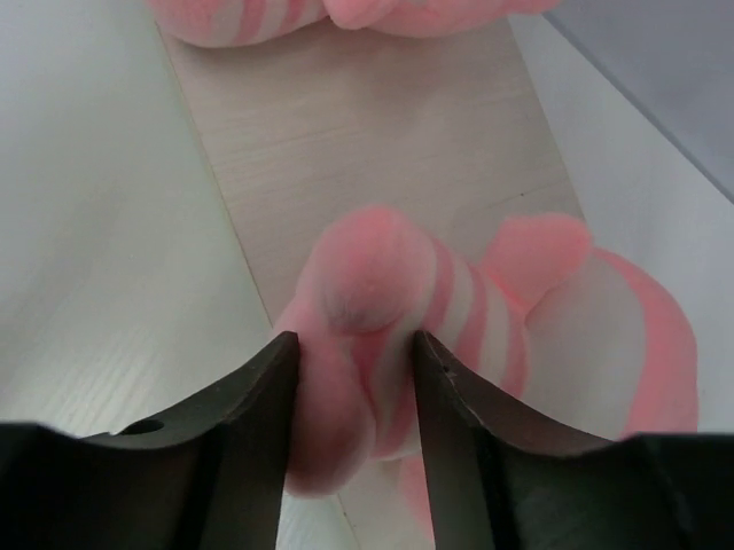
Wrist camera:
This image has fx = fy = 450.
Q: How far does the plush @ x=554, y=317 sit from the gripper fingertips? (in mm) A rough figure will do. Leave out the unit.
A: 83
Q: How far does the pink toy @ x=210, y=23 sit from the gripper fingertips? (in mm) A rough figure will do. Leave out the unit.
A: 125
